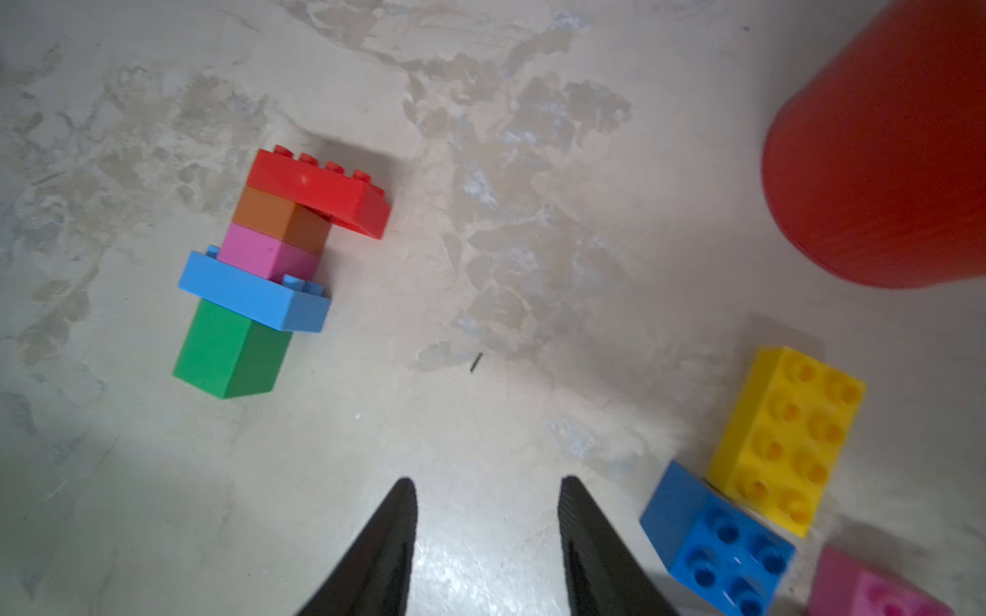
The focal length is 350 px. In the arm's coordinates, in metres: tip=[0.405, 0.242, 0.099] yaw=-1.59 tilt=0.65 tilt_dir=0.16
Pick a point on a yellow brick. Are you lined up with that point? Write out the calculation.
Yellow brick: at (789, 426)
Where the gripper would land, going straight down: (511, 441)
Offset right in the picture: about 0.116 m
Offset up in the picture: about 0.014 m
Picture right, in the arm's axes = (cos(yaw), sin(yaw)) = (cos(-1.59), sin(-1.59)) = (-0.019, -1.000)
Picture up, in the arm's axes = (-sin(yaw), cos(yaw)) = (1.000, -0.019)
Move = offset right * picture right + offset up * picture up = 0.116 * (-0.019, -1.000) + 0.014 * (1.000, -0.019) = (0.012, -0.116) m
New position = tip + move = (0.405, 0.242) + (0.012, -0.116) = (0.417, 0.126) m
Length of the move = sqrt(0.012^2 + (-0.116)^2) = 0.117 m
Lined up (within 0.02 m)? 0.117 >= 0.02, so no
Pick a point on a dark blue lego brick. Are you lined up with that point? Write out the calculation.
Dark blue lego brick: at (720, 553)
Where the gripper would land, going straight down: (511, 441)
Offset right in the picture: about 0.078 m
Offset up in the picture: about -0.026 m
Picture right, in the arm's axes = (cos(yaw), sin(yaw)) = (cos(-1.59), sin(-1.59)) = (-0.019, -1.000)
Picture up, in the arm's axes = (-sin(yaw), cos(yaw)) = (1.000, -0.019)
Move = offset right * picture right + offset up * picture up = 0.078 * (-0.019, -1.000) + (-0.026) * (1.000, -0.019) = (-0.027, -0.078) m
New position = tip + move = (0.405, 0.242) + (-0.027, -0.078) = (0.378, 0.164) m
Length of the move = sqrt((-0.027)^2 + (-0.078)^2) = 0.083 m
Lined up (within 0.02 m)? 0.083 >= 0.02, so no
